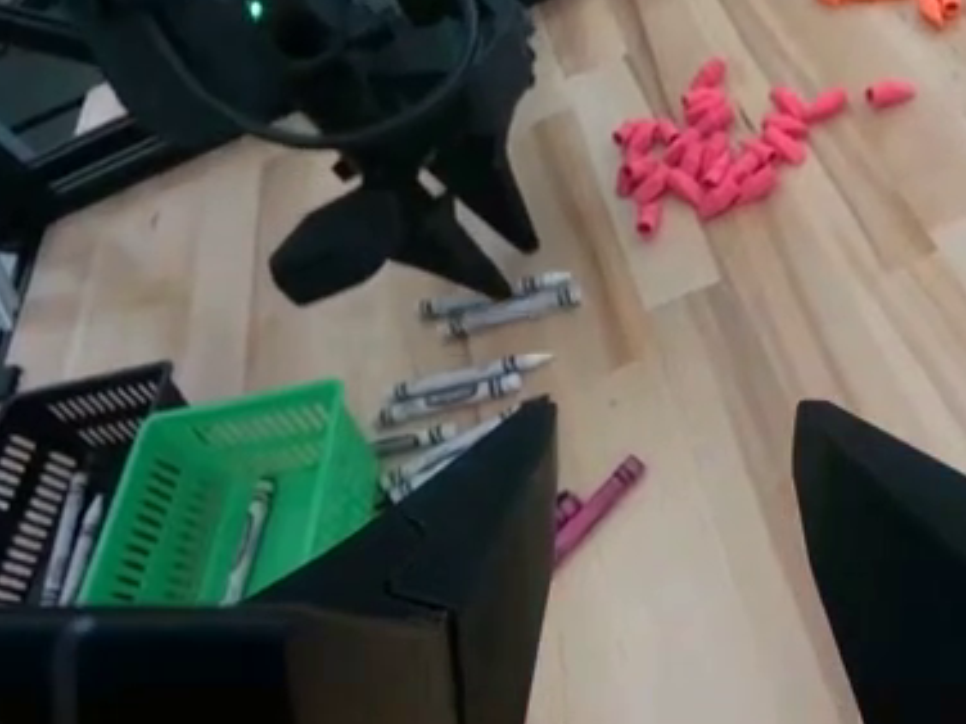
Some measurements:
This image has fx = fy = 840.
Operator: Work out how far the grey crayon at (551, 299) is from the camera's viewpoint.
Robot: 0.437 m
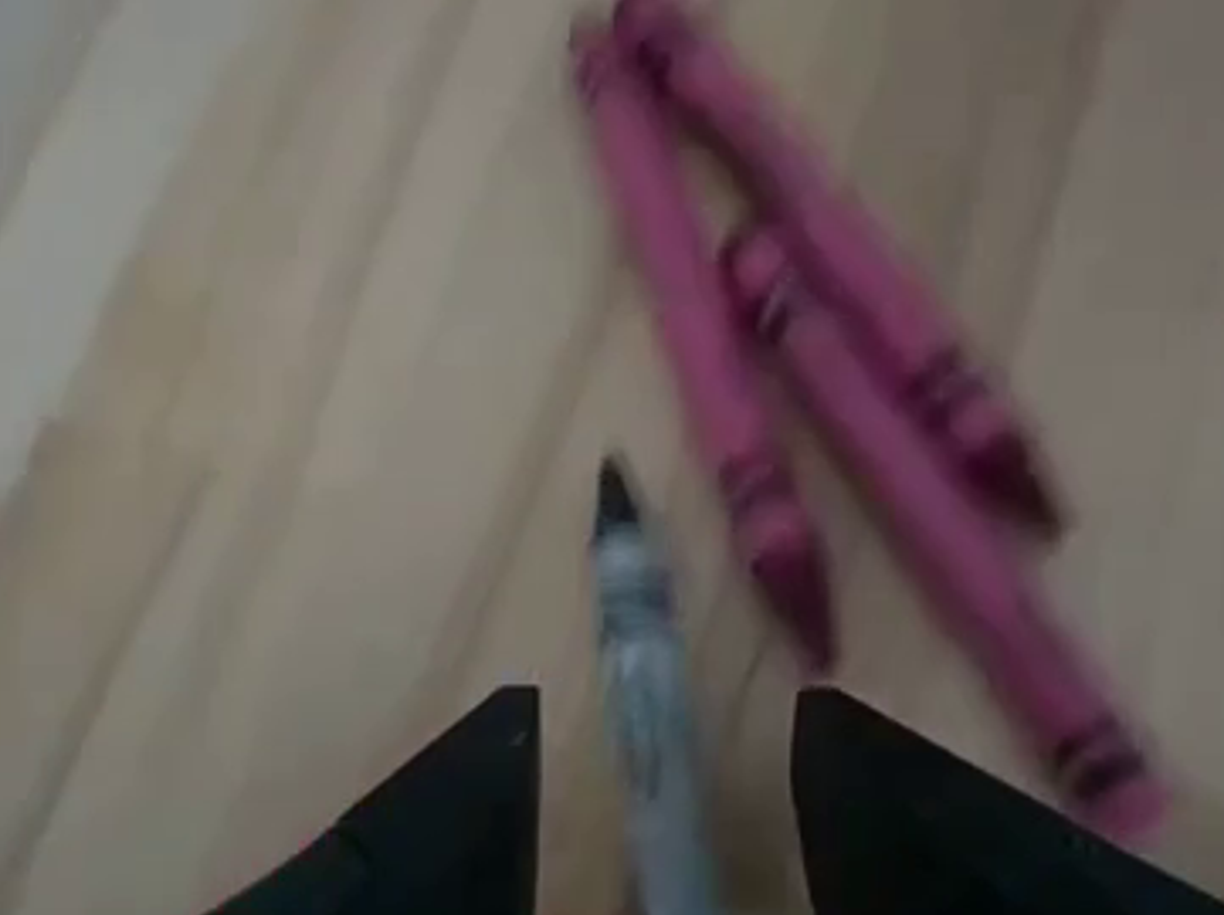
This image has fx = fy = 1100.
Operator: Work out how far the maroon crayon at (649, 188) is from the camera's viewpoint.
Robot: 0.133 m
